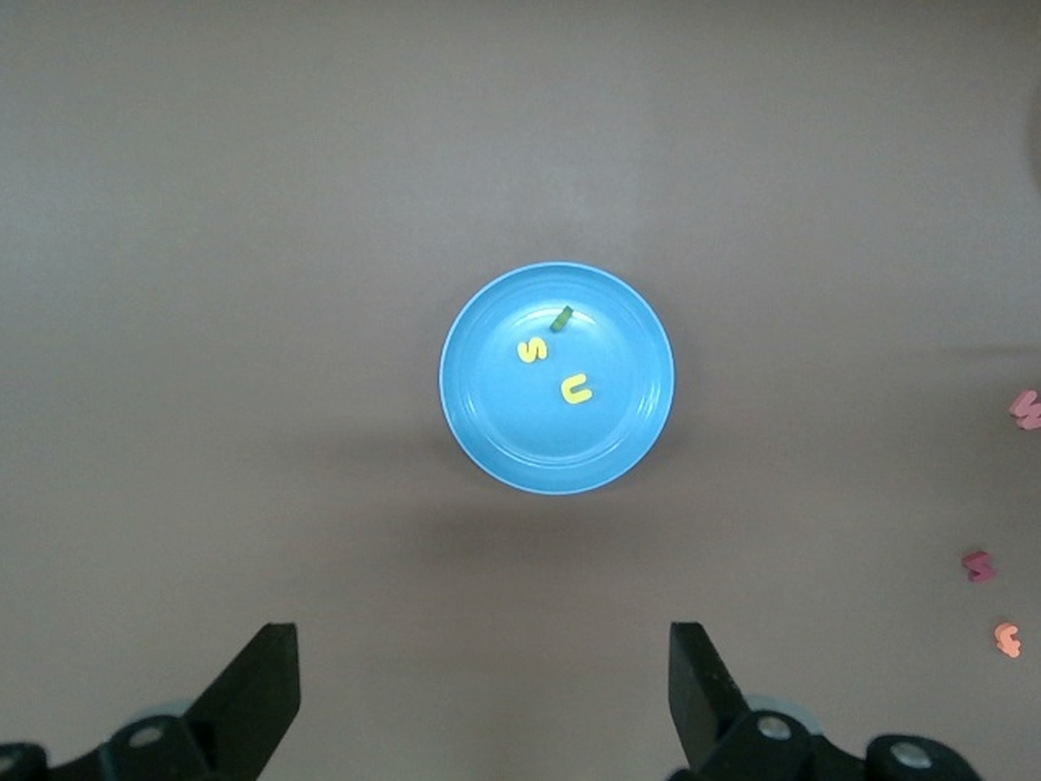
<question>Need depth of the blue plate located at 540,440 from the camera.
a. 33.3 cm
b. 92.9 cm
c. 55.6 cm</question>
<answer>c</answer>
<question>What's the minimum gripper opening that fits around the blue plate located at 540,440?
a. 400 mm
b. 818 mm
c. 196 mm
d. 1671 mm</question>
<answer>c</answer>
